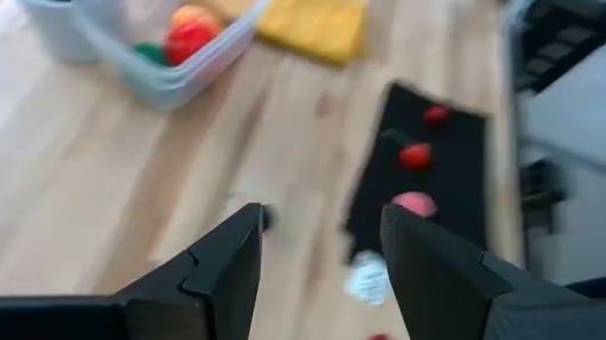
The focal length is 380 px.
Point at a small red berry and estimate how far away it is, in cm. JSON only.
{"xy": [416, 153], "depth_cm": 41.8}
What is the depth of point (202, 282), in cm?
6.1
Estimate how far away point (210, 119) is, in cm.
40.1
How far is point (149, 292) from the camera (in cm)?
5.8
